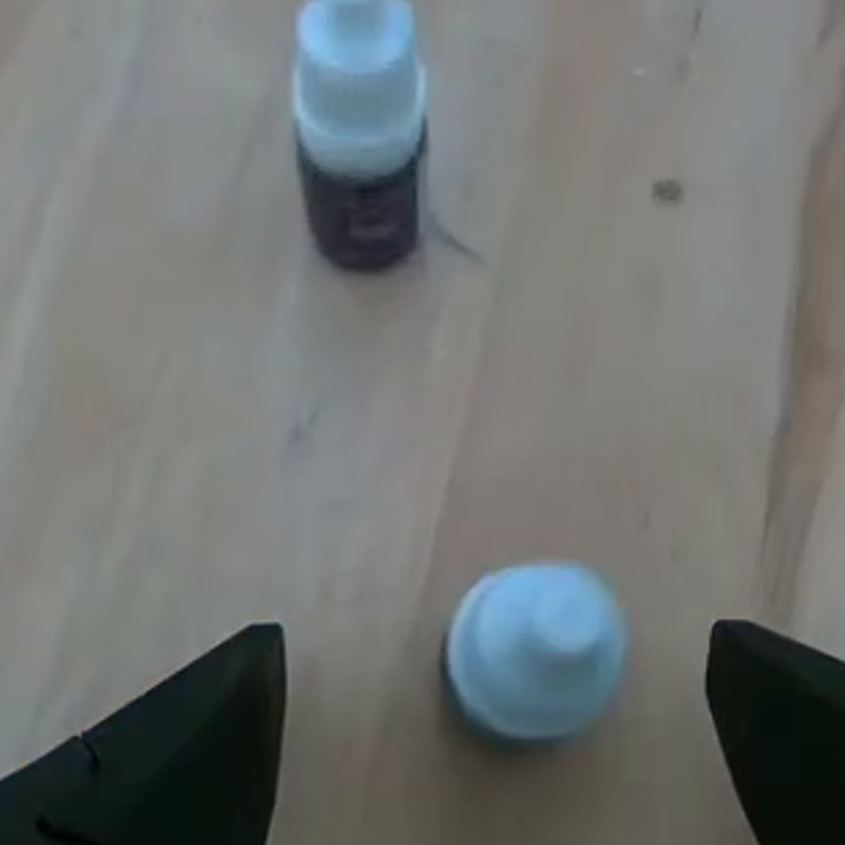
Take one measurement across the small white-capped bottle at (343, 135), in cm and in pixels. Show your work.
Actual size ≈ 1.7 cm
Edges: (297, 135), (425, 135)
Size in the image = 425 − 297 = 128 px
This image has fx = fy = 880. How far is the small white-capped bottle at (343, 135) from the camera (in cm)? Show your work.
Depth = focal length × actual size / size in the image = 880 × 1.7 / 128 = 11.7 cm
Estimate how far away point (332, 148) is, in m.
0.114
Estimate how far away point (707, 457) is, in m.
0.134
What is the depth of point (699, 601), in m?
0.127
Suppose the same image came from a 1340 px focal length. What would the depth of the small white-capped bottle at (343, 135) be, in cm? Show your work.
Depth = focal length × actual size / size in the image = 1340 × 1.7 / 128 = 17.8 cm
